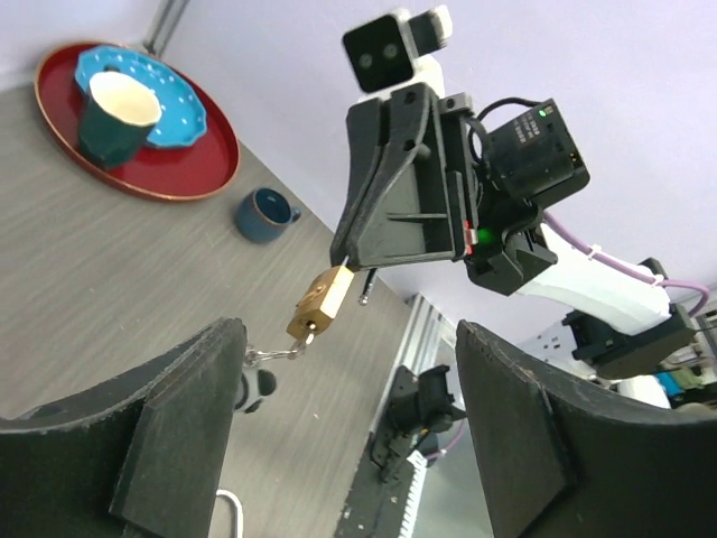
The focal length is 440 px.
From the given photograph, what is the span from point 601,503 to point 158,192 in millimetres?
695

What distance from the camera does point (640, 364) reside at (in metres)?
0.49

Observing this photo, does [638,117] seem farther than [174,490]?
Yes

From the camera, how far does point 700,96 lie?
0.62m

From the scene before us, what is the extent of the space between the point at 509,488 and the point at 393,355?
29.44 inches

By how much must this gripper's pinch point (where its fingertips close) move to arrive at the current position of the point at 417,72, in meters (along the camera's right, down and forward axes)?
(0.040, -0.143, 0.126)

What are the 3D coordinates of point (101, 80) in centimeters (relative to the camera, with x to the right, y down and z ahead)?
(-32.0, -23.7, 54.0)

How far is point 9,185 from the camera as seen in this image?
520 millimetres

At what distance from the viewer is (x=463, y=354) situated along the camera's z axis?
14.0cm

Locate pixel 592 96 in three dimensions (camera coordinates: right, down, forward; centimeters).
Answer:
(35.3, -26.5, 66.2)

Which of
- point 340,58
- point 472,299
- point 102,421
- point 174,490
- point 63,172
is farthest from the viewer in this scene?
point 472,299

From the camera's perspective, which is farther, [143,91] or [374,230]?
[143,91]

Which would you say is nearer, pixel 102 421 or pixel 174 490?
pixel 102 421

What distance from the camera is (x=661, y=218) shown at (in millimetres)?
733

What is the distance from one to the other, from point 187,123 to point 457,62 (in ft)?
1.51

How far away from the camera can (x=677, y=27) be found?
0.58 metres

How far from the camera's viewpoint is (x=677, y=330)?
44.2cm

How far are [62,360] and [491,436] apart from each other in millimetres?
507

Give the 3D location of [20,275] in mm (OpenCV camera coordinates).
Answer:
(-376, 4, 483)

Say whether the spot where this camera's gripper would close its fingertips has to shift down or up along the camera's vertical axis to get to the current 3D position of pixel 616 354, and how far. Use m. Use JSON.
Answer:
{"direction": "down", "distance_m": 0.076}

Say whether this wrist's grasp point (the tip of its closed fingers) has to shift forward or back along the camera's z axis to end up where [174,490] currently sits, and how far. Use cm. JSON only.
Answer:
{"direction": "back", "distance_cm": 5.9}

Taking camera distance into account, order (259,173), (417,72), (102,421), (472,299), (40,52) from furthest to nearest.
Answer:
(472,299)
(259,173)
(40,52)
(417,72)
(102,421)

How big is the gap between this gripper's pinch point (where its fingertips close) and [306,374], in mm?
552

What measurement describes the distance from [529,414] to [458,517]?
772 millimetres

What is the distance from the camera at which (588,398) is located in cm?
8.0

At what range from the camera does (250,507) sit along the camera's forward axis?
526 millimetres

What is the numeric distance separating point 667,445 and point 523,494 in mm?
49
